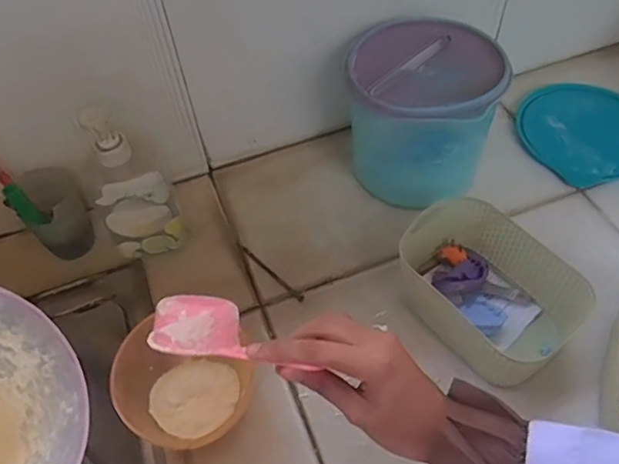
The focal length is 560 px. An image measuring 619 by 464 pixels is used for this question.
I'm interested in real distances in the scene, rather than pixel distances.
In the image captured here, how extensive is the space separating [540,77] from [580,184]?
0.215 metres

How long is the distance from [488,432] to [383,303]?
0.236 m

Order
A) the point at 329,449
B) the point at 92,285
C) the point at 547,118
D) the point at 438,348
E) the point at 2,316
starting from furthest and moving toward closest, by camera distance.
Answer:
the point at 547,118
the point at 92,285
the point at 438,348
the point at 329,449
the point at 2,316

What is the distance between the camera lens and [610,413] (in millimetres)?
514

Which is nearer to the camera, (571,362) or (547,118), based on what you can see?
(571,362)

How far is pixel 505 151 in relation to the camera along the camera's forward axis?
0.708 metres

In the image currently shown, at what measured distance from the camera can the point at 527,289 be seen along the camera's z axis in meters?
0.578

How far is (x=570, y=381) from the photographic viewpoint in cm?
52.8

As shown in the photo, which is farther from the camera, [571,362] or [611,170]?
[611,170]

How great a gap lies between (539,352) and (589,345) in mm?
45

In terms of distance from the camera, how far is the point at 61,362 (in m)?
0.365

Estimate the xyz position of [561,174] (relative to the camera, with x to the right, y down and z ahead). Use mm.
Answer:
(307, -70, 684)

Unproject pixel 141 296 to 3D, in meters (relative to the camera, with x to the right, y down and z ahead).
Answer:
(-0.184, 0.071, 0.614)

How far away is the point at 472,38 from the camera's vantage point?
1.934ft

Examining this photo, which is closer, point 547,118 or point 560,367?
point 560,367

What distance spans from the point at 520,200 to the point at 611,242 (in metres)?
0.107

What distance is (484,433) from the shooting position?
361 millimetres

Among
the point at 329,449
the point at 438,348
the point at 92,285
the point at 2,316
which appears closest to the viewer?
the point at 2,316

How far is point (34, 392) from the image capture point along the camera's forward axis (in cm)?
38.8

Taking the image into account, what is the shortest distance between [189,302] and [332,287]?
229mm

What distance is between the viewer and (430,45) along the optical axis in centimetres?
59.9

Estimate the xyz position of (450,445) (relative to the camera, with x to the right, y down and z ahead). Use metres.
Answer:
(0.091, 0.137, 0.367)

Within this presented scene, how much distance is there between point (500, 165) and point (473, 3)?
0.688 ft
